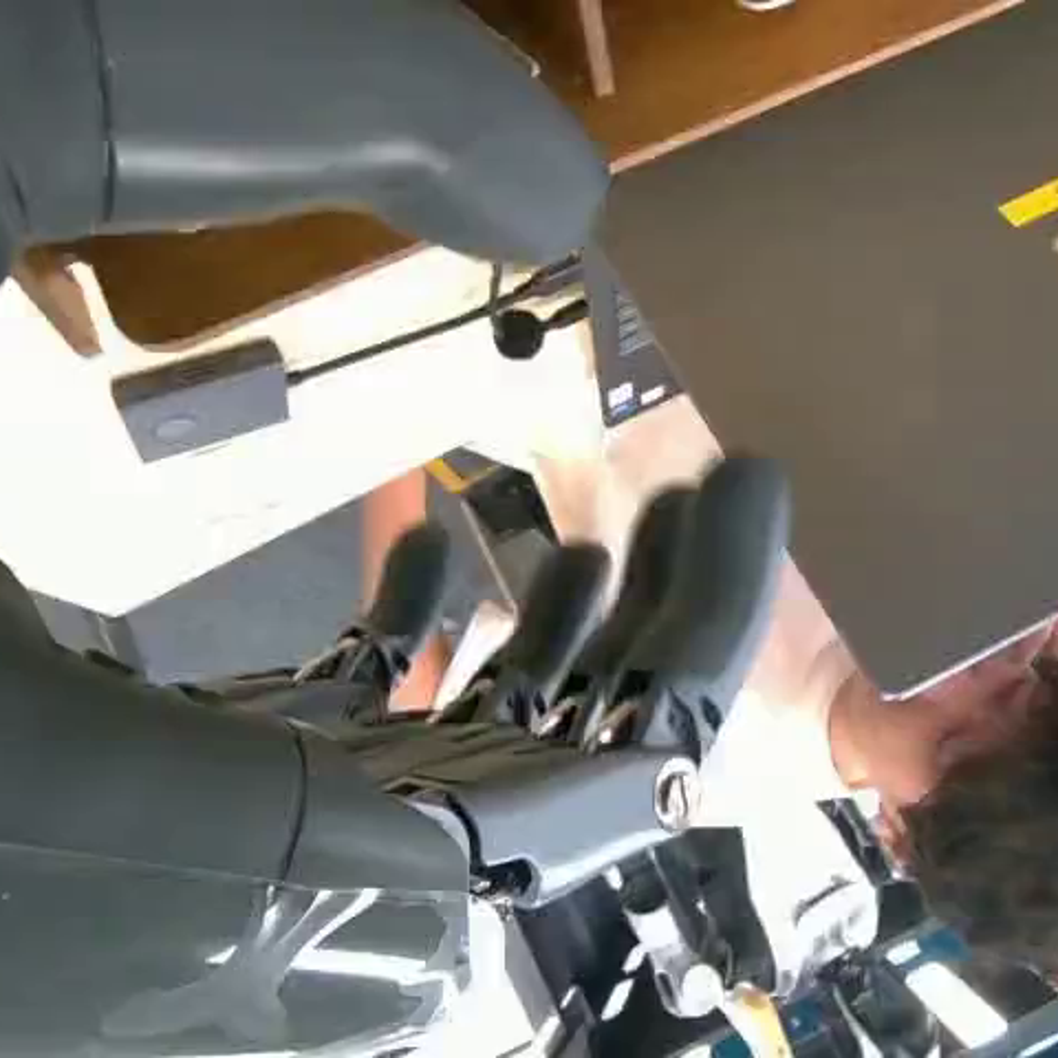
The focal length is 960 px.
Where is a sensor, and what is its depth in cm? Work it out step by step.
Location: (197, 395)
Edges: (124, 422), (288, 378)
Apparent size = sqrt((288 - 124)**2 + (422 - 378)**2) = 170 px
Physical size ~ 6.8 cm
Depth = focal length * physical size / apparent size = 960 * 6.8 / 170 = 38.4 cm
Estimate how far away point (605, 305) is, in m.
0.494
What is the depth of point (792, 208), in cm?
39.8
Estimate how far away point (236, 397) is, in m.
0.410
